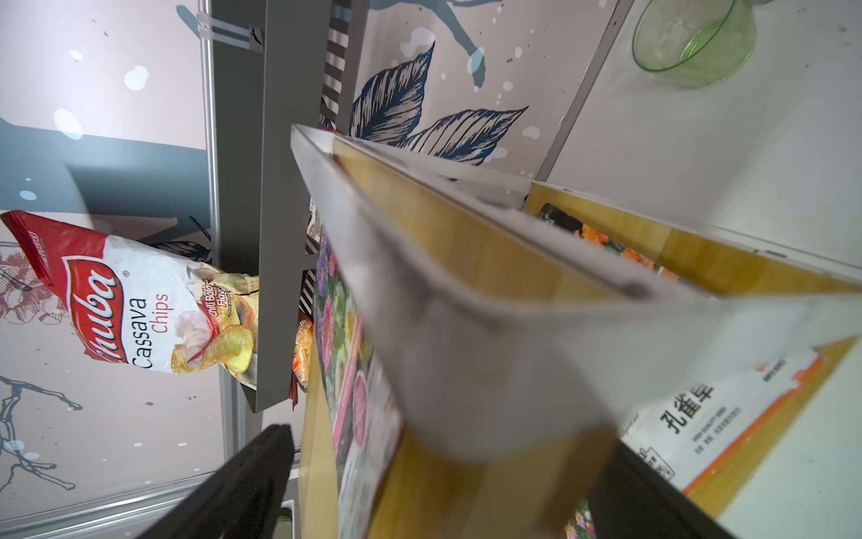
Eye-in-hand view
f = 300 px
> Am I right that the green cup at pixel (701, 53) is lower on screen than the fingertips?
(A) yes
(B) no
B
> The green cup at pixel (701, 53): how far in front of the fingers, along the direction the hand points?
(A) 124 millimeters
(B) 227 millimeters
B
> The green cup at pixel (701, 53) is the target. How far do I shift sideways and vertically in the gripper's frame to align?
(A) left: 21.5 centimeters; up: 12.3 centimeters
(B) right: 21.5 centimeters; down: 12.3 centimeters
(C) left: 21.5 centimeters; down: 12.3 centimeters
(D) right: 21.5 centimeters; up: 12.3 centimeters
D
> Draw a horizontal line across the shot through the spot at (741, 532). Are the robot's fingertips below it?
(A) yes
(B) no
B
